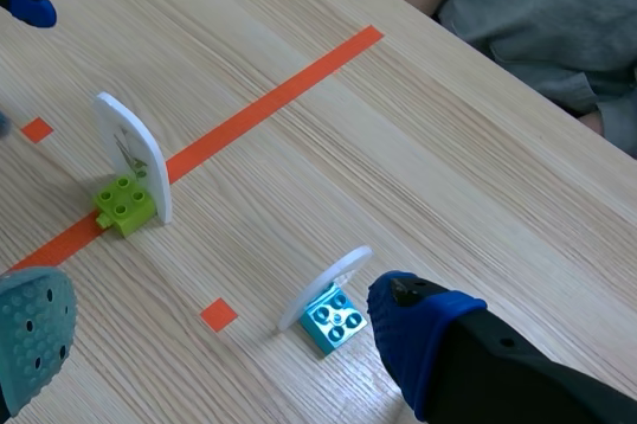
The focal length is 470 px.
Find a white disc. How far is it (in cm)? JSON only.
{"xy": [130, 145], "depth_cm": 29.7}
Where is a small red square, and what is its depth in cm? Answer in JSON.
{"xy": [217, 314], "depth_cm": 33.1}
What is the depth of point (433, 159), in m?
0.412
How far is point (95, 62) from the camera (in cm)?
41.3
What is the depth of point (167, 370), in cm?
31.1
